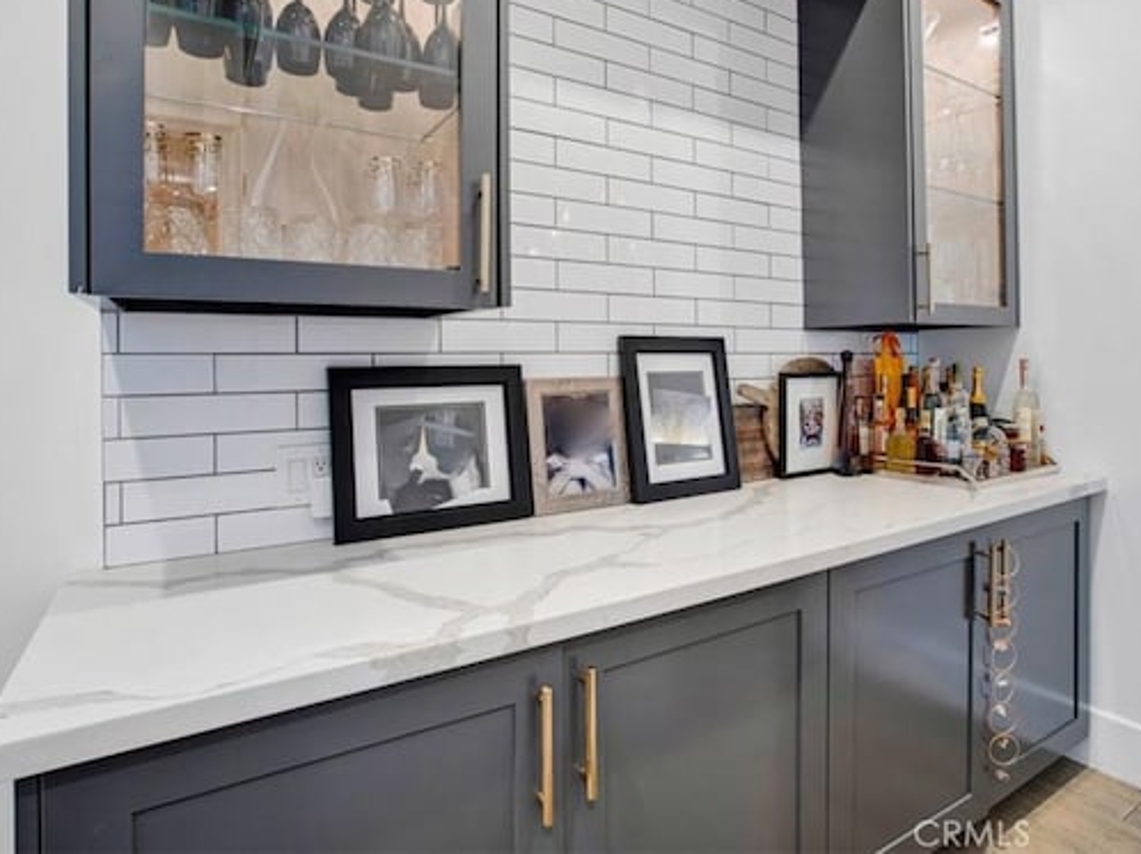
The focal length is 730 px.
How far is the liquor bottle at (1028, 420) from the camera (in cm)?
216.6
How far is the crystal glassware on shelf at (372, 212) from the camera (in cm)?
117.9
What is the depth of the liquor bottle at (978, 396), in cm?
220.3
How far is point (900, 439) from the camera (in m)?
2.121
